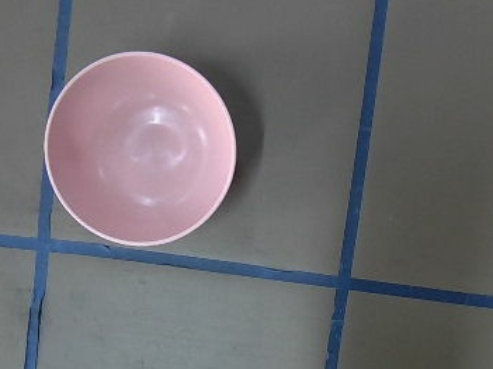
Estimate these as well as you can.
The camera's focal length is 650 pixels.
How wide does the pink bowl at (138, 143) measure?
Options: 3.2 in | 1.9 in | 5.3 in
5.3 in
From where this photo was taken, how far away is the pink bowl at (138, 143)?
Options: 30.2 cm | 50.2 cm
50.2 cm
